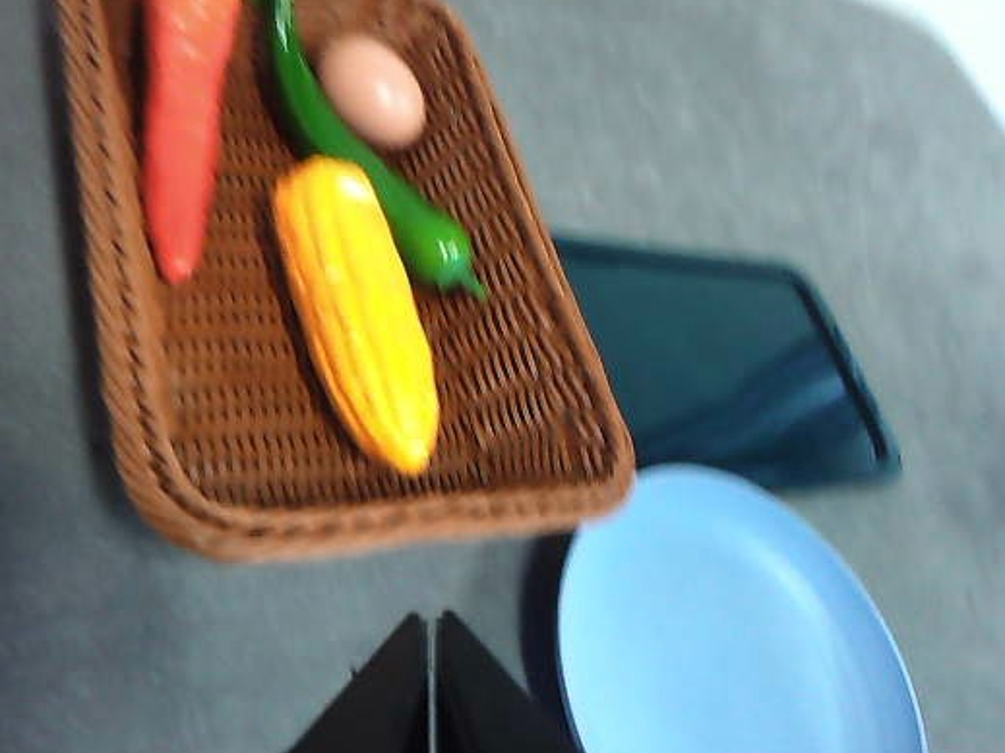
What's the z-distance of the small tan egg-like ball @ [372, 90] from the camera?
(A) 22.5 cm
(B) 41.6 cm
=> B
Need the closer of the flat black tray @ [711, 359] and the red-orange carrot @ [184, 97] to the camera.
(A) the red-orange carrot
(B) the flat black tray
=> A
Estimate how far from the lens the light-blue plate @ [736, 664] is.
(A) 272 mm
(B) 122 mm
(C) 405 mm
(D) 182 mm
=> C
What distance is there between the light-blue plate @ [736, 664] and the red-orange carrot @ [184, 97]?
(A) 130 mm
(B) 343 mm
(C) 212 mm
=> B
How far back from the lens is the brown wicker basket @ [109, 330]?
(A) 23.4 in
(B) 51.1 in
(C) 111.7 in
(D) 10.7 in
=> D
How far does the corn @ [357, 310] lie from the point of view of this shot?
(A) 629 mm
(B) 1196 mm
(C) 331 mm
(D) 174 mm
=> C
